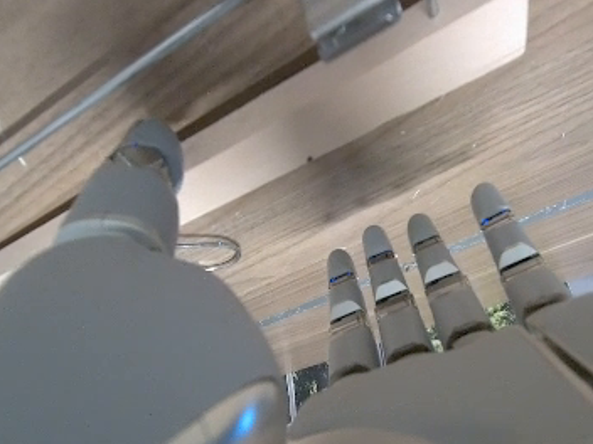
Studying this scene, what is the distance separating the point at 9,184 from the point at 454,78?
17.6cm

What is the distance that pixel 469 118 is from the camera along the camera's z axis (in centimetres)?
17.1

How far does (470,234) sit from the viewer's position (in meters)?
0.28

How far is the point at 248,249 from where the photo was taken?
9.50 inches

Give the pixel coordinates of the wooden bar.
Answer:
(354, 93)

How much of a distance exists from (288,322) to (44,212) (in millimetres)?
245

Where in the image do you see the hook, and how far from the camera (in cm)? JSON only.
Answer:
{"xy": [206, 253], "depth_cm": 23.7}

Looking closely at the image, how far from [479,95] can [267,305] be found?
23.3 cm

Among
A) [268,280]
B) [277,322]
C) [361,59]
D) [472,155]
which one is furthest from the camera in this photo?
[277,322]

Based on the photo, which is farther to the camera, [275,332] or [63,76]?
[275,332]

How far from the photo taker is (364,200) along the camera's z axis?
21.5 cm

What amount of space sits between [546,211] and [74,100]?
0.29m

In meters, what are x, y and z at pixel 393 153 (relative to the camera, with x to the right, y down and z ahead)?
(0.049, -0.031, 0.184)

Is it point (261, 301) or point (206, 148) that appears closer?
point (206, 148)

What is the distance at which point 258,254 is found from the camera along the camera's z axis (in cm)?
25.0

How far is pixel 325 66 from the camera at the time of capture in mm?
130

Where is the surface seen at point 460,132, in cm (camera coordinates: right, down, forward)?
(8.0, -4.0, 17.7)

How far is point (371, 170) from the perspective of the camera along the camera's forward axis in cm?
19.3

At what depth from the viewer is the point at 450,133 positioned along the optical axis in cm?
17.7
